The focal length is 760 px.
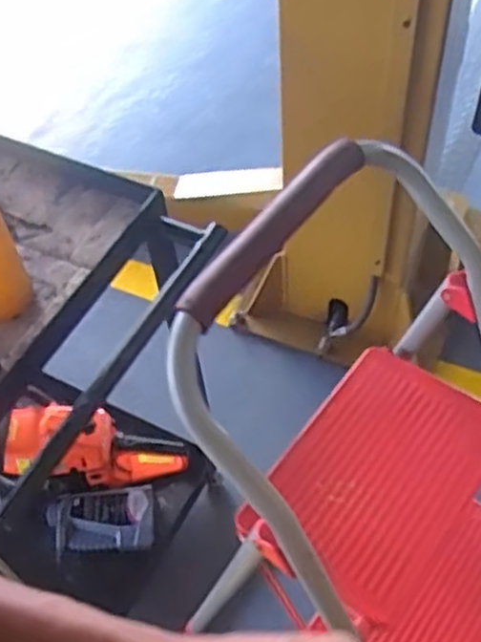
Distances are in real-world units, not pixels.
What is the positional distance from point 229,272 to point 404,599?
0.408 metres

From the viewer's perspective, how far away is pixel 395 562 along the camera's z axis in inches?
32.30

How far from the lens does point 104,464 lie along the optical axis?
1486mm

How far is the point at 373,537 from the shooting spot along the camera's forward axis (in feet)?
2.756

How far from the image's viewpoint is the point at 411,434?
0.916 meters

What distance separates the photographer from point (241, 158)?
91.56 inches

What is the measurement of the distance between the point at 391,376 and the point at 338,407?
81mm

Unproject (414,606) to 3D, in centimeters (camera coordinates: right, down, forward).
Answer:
(18.1, 29.9, 80.4)

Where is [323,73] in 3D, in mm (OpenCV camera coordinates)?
(151, -458, 1430)

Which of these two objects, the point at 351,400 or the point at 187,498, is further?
the point at 187,498

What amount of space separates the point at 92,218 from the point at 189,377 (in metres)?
0.422

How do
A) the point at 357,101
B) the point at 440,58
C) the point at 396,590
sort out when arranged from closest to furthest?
the point at 396,590 < the point at 440,58 < the point at 357,101

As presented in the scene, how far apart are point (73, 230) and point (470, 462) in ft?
1.842

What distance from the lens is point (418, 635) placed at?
2.683 ft

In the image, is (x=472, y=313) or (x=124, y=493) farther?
(x=124, y=493)

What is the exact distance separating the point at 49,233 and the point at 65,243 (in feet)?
0.091

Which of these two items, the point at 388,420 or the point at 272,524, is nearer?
the point at 272,524

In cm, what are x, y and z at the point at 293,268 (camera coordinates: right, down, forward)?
(11.9, -11.9, 176.4)

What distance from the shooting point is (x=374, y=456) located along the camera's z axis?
89.8 centimetres

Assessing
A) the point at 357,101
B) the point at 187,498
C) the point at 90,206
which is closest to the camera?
the point at 90,206

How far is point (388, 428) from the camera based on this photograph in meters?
0.921

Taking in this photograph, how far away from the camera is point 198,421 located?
2.133 feet

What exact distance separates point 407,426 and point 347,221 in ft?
2.669
